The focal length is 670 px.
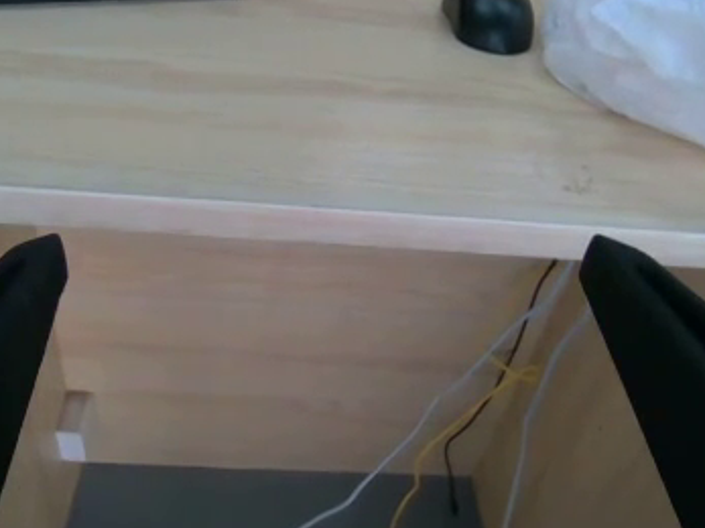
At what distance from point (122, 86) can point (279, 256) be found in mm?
563

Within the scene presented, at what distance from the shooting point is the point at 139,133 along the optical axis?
11.57 inches

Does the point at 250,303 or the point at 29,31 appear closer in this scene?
the point at 29,31

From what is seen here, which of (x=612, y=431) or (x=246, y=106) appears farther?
(x=612, y=431)

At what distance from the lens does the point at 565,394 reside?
3.025 ft

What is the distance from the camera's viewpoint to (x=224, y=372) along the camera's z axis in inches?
39.98

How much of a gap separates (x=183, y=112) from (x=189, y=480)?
96.2 centimetres

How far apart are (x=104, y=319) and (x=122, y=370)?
11.5cm

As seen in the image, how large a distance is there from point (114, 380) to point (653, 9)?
3.016ft

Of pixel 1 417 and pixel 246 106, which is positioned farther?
pixel 246 106

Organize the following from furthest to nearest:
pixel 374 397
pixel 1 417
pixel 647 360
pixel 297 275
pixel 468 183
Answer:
pixel 374 397 → pixel 297 275 → pixel 468 183 → pixel 647 360 → pixel 1 417

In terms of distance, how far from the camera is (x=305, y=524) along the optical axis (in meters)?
1.116

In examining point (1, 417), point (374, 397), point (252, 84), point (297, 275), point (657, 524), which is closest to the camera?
point (1, 417)

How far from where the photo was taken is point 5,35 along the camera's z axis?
353 mm

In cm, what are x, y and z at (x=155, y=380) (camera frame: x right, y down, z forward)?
(-31.5, 18.6, 101.7)

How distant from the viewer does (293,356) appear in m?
1.000

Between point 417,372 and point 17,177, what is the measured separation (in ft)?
2.756

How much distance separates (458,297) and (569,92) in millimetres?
561

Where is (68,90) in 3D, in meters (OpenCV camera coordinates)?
(-0.142, -0.087, 0.315)

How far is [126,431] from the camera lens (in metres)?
1.097

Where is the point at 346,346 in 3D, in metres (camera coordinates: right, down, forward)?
(-0.013, 0.124, 0.989)

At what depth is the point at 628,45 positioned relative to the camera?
0.322 meters

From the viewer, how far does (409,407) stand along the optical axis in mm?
1087
